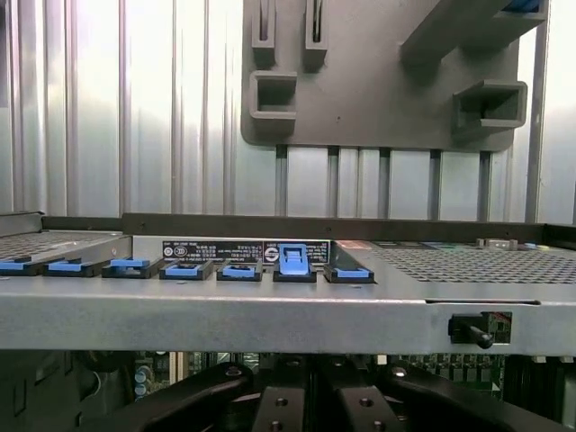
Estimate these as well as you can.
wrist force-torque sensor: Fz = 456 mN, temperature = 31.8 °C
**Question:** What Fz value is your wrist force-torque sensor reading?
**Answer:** The wrist force-torque sensor reads an Fz of 456 mN.

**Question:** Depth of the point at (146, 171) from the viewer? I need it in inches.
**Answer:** 10.4

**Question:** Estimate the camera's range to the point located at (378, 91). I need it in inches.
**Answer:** 10.4

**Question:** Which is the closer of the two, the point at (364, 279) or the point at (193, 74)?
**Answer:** point at (364, 279)

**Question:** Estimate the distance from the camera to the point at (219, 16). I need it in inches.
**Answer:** 10.3

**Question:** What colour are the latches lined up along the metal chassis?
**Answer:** The latches are blue with black bases.

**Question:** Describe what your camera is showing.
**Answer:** A metal equipment chassis with a row of latches and perforated panels sits in front of a ridged metallic wall with a grey moulded part on it, and a black gripper reaches in from below.

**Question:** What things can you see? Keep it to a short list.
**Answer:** Metal chassis, blue latches, perforated panels, circuit boards, grey plastic part, black gripper

